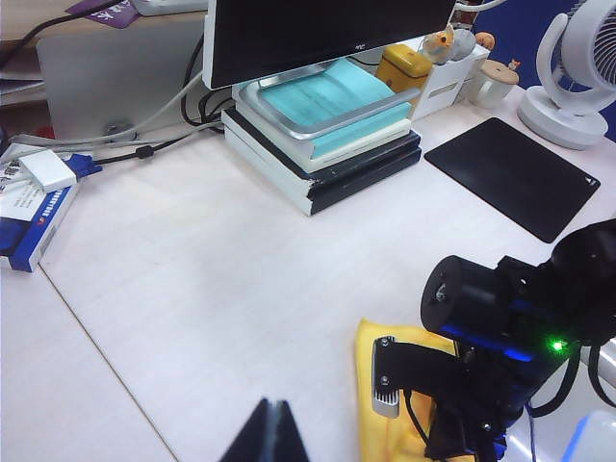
(1) between the point at (90,268) and the point at (423,21) which is further from camera
Answer in JSON.
Solution: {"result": "point at (423,21)"}
(2) How long would a straight line from the point at (66,163) to the point at (90,268) be (cm)? Answer in JSON.
Solution: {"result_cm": 15.2}
(3) The point at (354,261) — depth (cm)? Answer in JSON.
Solution: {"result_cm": 60.6}
(4) Estimate how far from the lens the point at (18,178) is. I need it in cm. Answer in JSON.
Solution: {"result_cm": 53.2}
(5) how far away is the point at (356,313) from the point at (423,21)
I need it in cm. Answer in JSON.
Solution: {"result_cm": 50.8}
(6) Compute the depth of the point at (66,163) in camera coordinates. I need it in cm. Answer in JSON.
Solution: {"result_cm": 55.7}
(7) What's the camera's distance to the point at (264,282) (cm)? Answer in JSON.
Solution: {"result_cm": 54.5}
